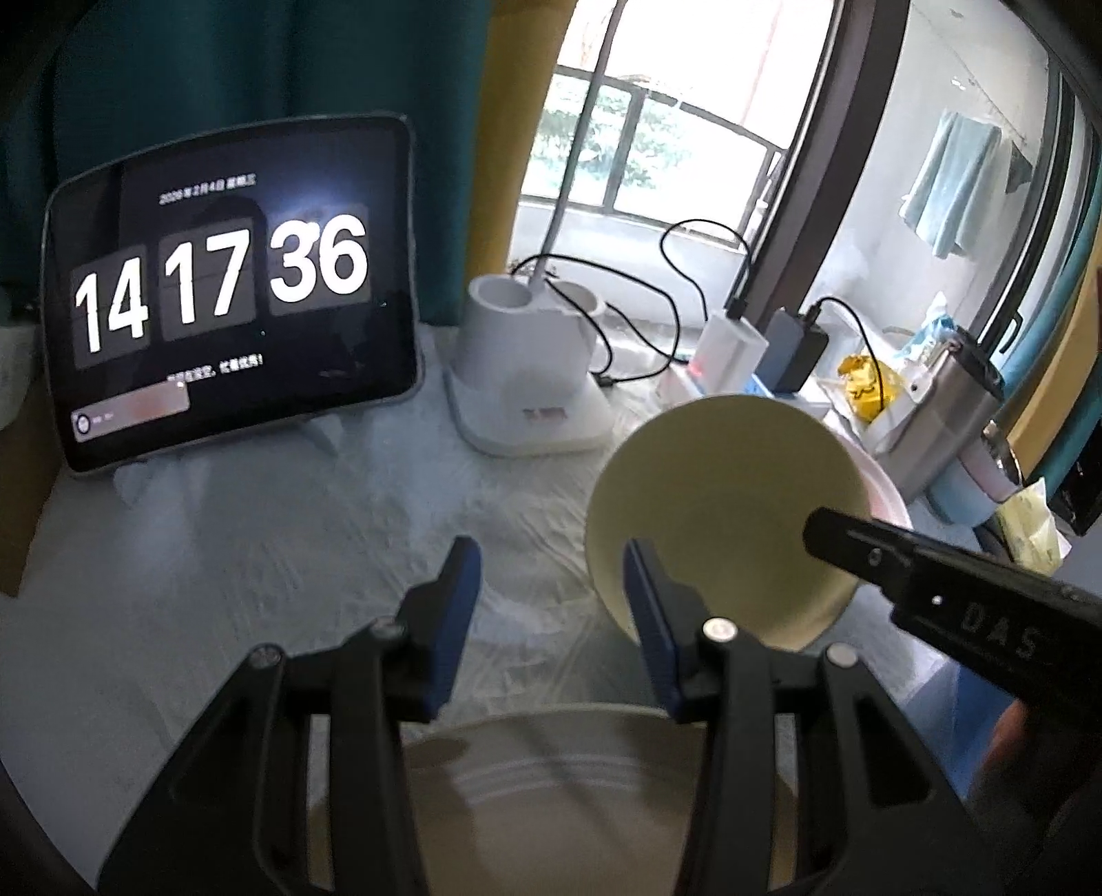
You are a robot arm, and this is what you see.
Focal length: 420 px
How wide does the white holder measure in centimeters?
Answer: ~9.0 cm
distance from camera to the beige bowl at <552, 786> in centimeters?
Answer: ~11.4 cm
Can you tell me which is farther away, the yellow bowl at <710, 524> or the white holder?
Answer: the white holder
Using depth, how far is the yellow bowl at <710, 524> from the tablet clock at <228, 290> in centimeters?
Answer: ~27.2 cm
